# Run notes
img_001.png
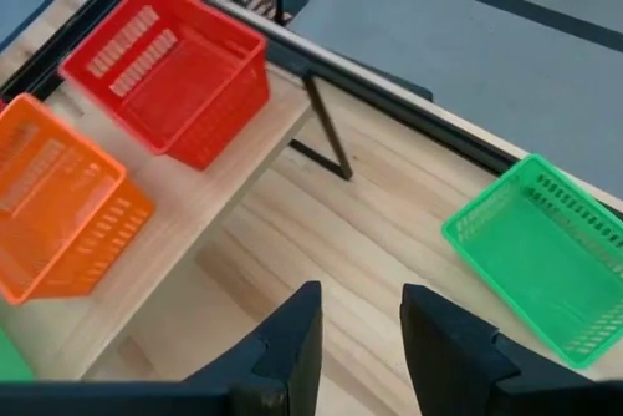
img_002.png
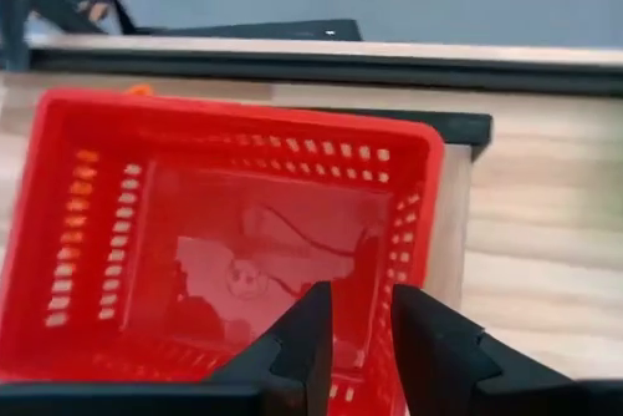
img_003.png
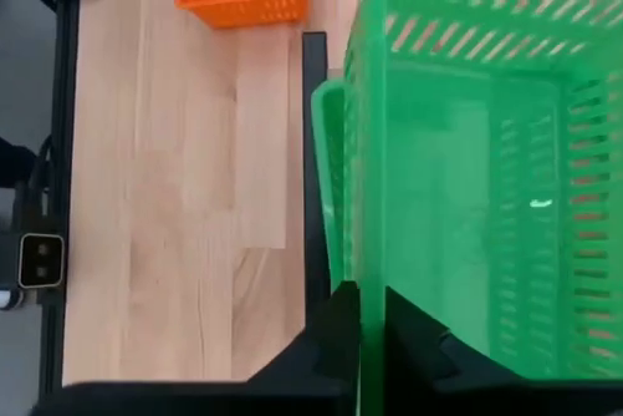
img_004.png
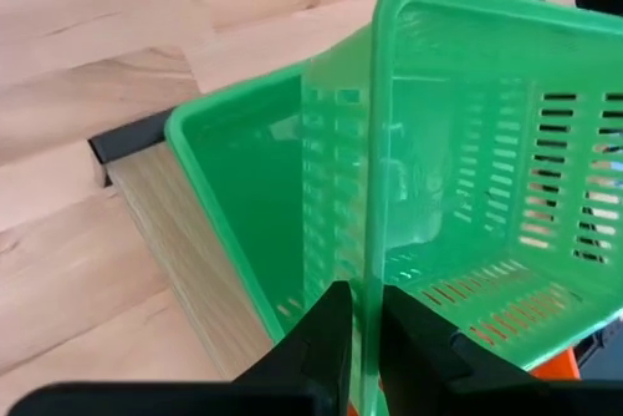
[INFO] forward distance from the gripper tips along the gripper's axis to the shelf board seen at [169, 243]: 0.093 meters.
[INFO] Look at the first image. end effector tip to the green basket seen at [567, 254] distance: 0.353 meters.
